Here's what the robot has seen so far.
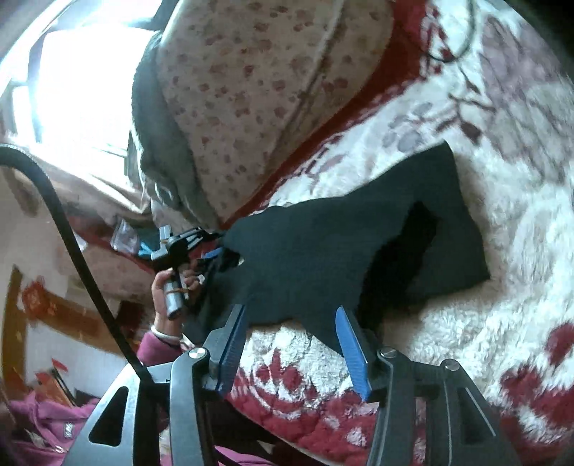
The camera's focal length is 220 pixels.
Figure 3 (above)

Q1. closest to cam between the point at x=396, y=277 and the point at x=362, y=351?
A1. point at x=362, y=351

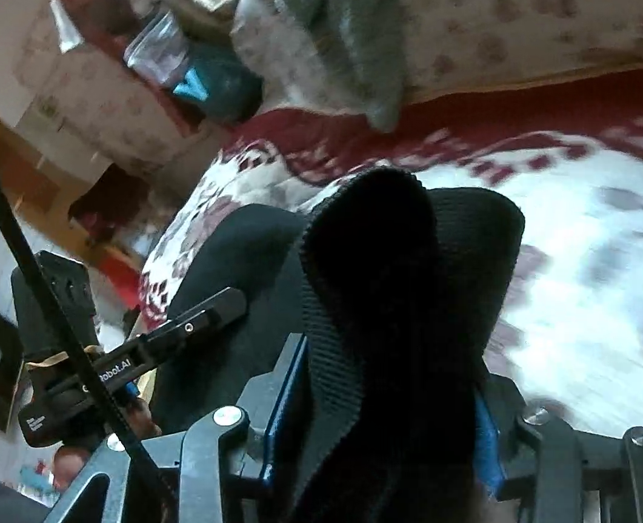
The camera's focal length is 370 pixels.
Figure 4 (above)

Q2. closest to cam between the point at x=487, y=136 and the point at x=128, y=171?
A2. point at x=487, y=136

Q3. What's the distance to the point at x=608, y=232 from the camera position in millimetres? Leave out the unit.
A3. 159

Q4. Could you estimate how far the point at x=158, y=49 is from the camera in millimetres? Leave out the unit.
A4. 848

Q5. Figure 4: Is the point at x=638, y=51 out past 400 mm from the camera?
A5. no

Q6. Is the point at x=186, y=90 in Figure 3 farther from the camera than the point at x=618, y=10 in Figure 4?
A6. yes

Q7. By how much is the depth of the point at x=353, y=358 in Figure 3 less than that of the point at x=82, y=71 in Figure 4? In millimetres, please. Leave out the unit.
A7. 1120

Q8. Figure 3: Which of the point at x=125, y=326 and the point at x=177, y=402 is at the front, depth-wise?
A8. point at x=177, y=402

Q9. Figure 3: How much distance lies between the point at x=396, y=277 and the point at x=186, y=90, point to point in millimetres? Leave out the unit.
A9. 661

